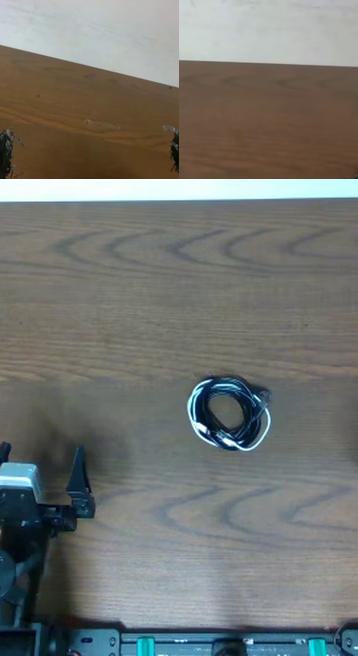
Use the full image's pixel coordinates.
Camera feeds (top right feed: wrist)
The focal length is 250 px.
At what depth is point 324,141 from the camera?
0.40m

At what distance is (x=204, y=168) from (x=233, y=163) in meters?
0.04

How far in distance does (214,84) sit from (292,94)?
158 mm

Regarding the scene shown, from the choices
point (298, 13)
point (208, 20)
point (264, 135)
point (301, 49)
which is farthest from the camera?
point (301, 49)

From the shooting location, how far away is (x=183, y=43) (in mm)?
572

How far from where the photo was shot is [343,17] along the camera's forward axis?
2.060 feet

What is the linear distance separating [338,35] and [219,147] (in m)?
0.43

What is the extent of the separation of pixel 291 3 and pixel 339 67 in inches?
8.20

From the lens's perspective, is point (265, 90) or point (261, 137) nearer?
point (261, 137)

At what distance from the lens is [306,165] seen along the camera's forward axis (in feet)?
1.14

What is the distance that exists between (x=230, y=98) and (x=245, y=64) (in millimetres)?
166

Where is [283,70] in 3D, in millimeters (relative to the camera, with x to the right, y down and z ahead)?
(32, -46, 616)

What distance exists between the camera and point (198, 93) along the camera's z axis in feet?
1.53

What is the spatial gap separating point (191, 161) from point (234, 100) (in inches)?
6.71

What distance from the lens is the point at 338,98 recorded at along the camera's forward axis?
1.744 ft

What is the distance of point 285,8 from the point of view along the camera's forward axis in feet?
1.93

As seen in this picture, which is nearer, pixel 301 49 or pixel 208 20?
pixel 208 20

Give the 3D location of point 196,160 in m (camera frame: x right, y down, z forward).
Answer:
(-0.094, 0.093, 0.318)

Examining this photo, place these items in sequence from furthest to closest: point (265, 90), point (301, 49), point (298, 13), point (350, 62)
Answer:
point (350, 62) → point (301, 49) → point (298, 13) → point (265, 90)

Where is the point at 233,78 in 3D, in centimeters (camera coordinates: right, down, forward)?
(-7.7, -2.3, 54.2)

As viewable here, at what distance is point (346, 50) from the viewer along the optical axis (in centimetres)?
67.2

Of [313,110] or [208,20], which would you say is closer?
[313,110]

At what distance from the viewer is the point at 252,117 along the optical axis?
0.43 m
